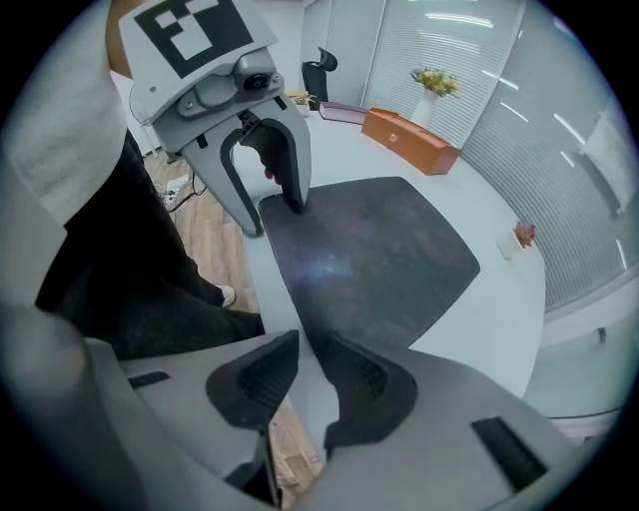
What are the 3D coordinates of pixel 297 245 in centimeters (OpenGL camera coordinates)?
(-2.0, 1.2, -14.4)

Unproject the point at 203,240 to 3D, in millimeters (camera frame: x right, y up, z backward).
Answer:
(-918, 139, -1038)

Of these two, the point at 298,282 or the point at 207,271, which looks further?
the point at 207,271

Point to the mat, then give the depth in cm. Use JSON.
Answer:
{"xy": [379, 260], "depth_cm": 14.4}

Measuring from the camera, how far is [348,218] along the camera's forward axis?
168 millimetres

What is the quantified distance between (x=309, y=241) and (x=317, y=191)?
8.2 cm

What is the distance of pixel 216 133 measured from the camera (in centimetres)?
7.6

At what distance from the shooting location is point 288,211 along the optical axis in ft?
0.541

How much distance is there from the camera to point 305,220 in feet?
0.527

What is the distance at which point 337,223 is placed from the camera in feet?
0.533

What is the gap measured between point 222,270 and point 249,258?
1.005 metres

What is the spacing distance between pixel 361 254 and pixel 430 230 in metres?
0.122

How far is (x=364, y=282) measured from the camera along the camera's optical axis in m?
0.131

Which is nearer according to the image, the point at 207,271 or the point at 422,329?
the point at 422,329

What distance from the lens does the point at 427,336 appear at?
11.1 cm

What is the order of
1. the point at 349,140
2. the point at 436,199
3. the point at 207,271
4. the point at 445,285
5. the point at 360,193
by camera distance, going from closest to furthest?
the point at 445,285 < the point at 360,193 < the point at 436,199 < the point at 349,140 < the point at 207,271

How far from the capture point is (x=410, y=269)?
142 millimetres

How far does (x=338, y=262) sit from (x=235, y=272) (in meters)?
0.994
